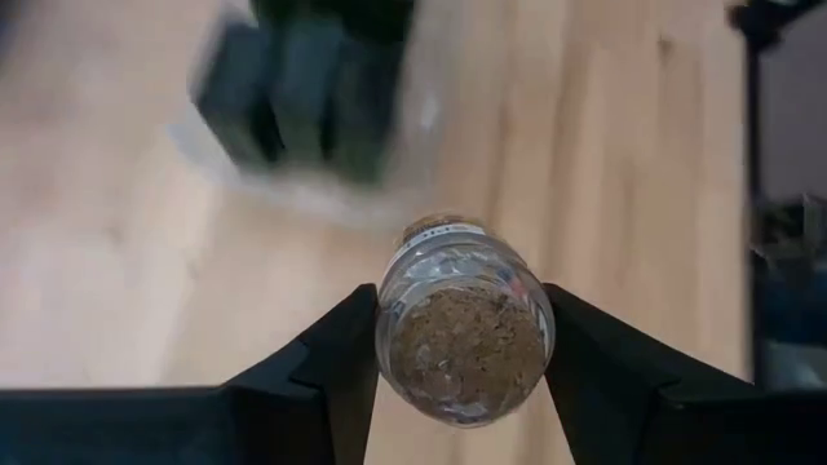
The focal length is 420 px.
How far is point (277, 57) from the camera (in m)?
0.219
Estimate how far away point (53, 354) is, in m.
0.244
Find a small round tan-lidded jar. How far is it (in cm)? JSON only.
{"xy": [465, 342], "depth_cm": 8.2}
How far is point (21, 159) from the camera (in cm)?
26.2
